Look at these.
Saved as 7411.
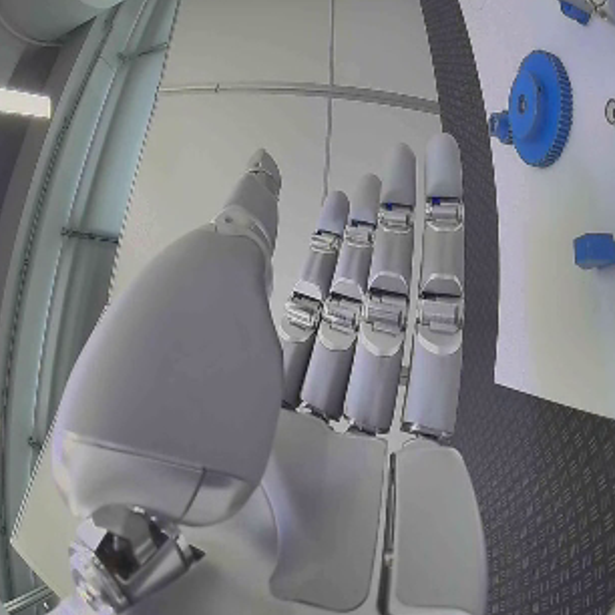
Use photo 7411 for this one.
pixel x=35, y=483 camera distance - 61.9 cm
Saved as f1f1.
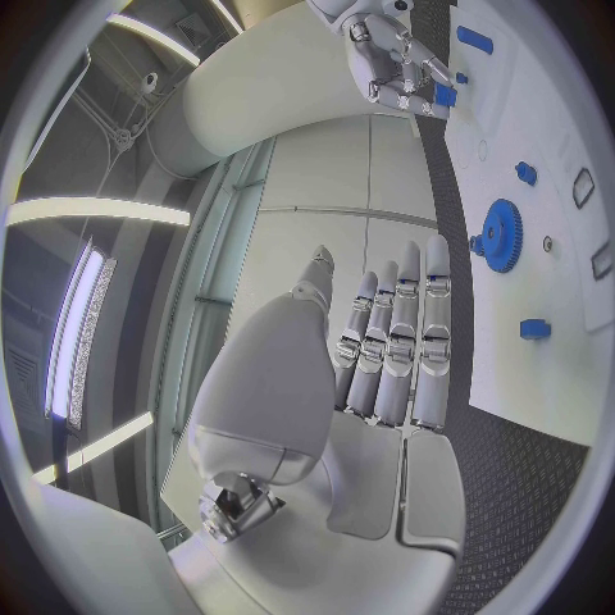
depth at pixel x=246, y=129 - 113.9 cm
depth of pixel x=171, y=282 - 125.1 cm
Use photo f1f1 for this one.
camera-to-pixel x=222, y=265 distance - 158.2 cm
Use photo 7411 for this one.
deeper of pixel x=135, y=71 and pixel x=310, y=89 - Pixel x=135, y=71
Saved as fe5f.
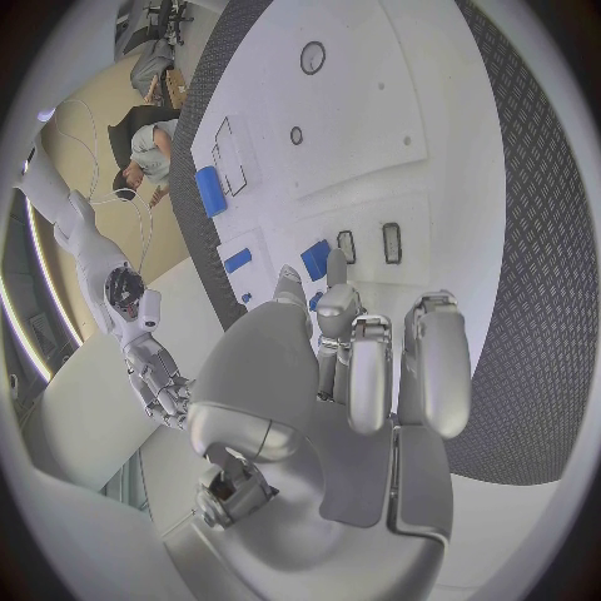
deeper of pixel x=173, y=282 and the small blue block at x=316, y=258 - Pixel x=173, y=282
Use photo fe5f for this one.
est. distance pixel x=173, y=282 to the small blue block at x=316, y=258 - 141.9 cm
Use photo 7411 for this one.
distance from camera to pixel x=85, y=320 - 123.5 cm
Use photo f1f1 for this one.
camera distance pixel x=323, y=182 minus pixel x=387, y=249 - 18.2 cm
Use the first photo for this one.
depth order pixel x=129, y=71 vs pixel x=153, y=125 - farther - Pixel x=129, y=71
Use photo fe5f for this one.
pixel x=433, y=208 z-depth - 7.7 cm
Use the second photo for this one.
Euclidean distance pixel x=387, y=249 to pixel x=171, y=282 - 171.4 cm
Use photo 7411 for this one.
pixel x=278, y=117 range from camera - 93.8 cm
